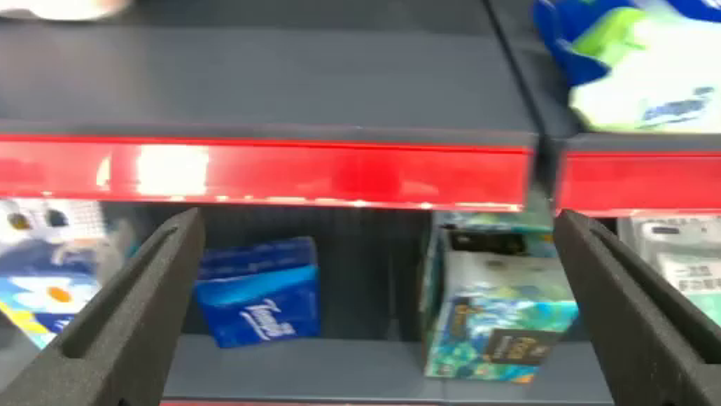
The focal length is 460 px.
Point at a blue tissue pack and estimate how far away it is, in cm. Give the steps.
Location: (256, 282)
Endpoints: (198, 302), (317, 285)
Size in the image = √((317 - 198)² + (302 - 285)²) = 120 px
Actual size ≈ 14.5 cm
Depth = focal length · actual size / size in the image = 460 · 14.5 / 120 = 55.6 cm
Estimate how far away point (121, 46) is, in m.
0.351
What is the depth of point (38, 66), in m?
0.332
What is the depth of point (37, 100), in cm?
30.0
